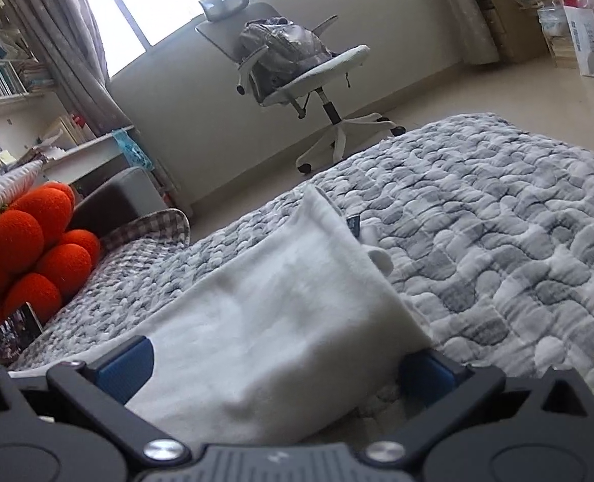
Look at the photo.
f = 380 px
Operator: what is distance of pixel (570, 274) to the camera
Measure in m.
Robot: 0.129
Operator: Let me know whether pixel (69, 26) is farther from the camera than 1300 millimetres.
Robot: yes
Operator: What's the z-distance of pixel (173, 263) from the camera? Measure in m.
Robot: 0.417
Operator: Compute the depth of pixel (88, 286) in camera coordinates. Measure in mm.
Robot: 641
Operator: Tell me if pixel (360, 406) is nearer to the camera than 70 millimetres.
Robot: no
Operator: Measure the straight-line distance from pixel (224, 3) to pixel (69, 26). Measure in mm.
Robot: 957
